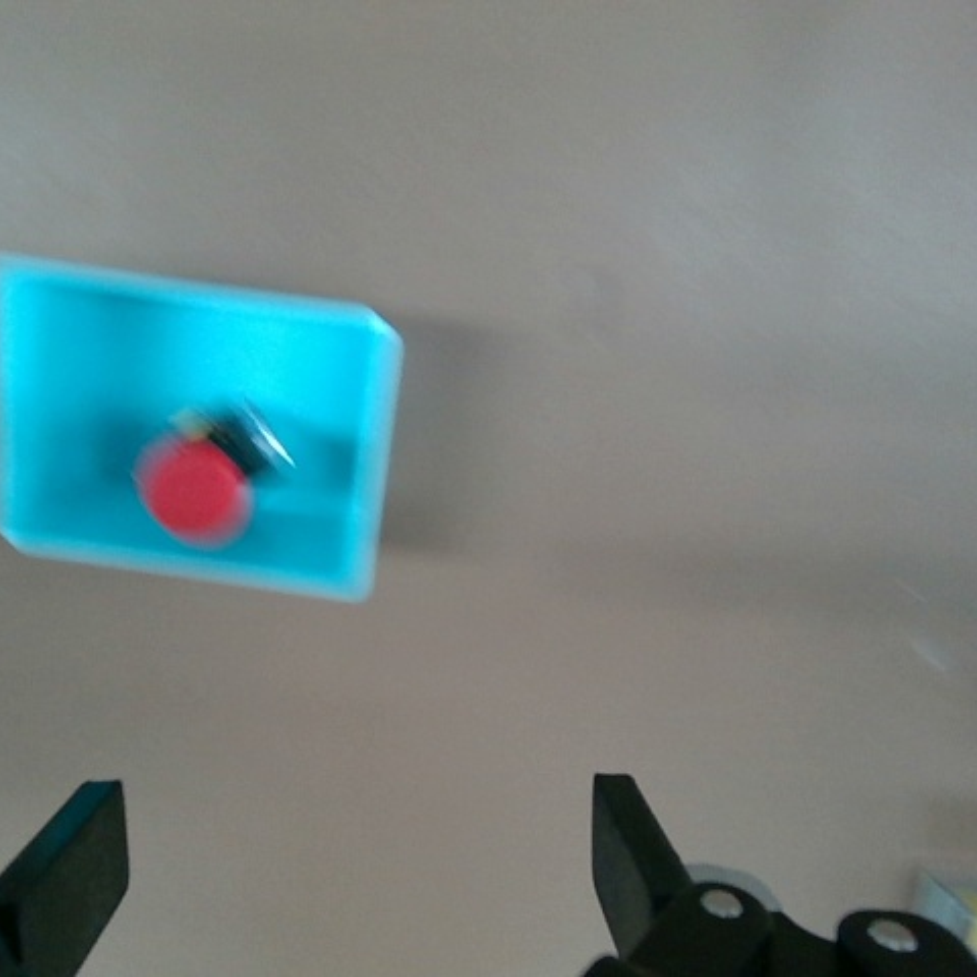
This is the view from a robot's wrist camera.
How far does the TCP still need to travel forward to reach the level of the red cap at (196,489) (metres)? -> 0.127 metres.
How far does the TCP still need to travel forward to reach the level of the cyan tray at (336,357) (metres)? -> 0.196 metres.
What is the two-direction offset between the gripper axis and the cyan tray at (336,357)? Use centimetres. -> Left by 2.4 centimetres and up by 10.8 centimetres.
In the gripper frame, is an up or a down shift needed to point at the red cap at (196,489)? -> Up.
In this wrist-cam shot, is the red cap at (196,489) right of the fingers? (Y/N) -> N.
